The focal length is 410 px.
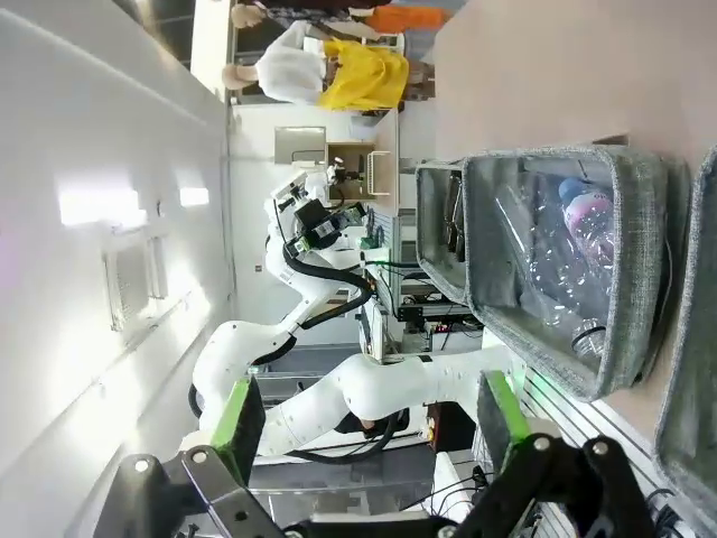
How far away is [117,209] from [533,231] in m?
2.831

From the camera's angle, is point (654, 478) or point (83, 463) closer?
point (654, 478)

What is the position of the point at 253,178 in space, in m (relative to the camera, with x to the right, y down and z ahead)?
(-1.607, -1.495, 5.900)

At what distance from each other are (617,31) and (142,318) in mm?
3281

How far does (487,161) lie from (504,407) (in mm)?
432

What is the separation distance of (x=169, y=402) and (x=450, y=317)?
8.027ft

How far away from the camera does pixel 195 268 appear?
13.773ft

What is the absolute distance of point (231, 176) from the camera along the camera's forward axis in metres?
5.854

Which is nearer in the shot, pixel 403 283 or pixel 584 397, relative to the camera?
pixel 584 397

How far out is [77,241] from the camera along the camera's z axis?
2.015 m

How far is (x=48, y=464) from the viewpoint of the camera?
1.461 meters

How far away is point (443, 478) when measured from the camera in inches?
43.77

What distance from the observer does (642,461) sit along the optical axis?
441 mm

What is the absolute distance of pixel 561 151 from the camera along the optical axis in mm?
308

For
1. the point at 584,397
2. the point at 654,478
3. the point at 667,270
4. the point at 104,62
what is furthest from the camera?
the point at 104,62

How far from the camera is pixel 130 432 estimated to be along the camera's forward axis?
2.388 metres

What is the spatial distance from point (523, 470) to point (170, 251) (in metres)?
3.875

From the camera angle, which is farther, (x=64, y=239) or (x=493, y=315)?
(x=64, y=239)

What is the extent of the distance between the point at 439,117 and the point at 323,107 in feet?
4.970

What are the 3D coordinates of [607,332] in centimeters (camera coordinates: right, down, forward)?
(19.6, 4.4, 27.6)

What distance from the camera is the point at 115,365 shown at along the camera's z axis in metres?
2.345

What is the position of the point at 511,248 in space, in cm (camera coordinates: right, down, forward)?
(21.7, -4.1, 54.8)

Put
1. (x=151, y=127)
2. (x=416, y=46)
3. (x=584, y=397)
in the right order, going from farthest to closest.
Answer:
(x=416, y=46) > (x=151, y=127) > (x=584, y=397)
